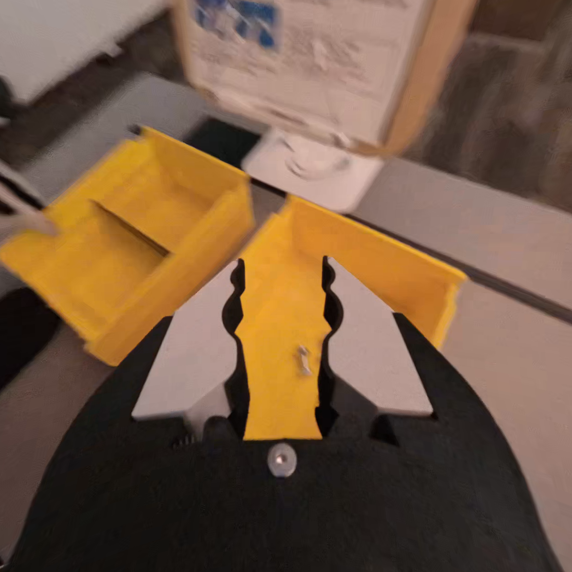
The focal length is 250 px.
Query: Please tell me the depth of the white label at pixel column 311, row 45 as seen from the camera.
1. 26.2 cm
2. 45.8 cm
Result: 1
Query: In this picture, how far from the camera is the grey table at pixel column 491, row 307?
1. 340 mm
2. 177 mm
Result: 1
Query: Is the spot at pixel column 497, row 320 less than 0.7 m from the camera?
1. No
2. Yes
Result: 2
